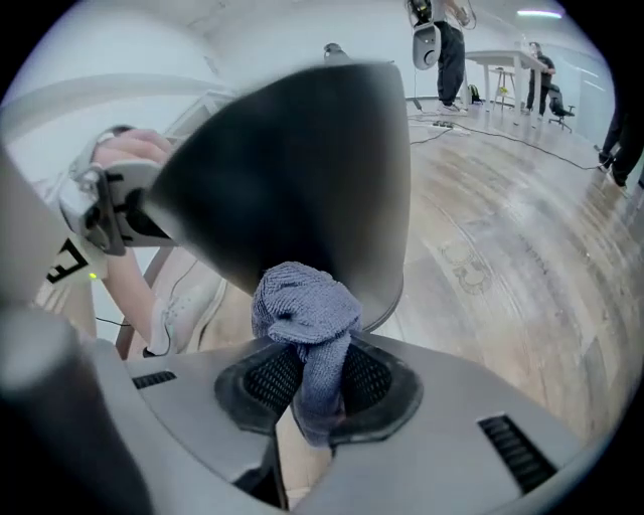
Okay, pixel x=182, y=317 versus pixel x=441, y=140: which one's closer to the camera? pixel x=182, y=317
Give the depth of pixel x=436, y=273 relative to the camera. roughly 21.5 centimeters
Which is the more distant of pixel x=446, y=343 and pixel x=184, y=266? pixel x=184, y=266
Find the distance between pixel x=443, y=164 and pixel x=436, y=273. roughly 44.2 centimeters
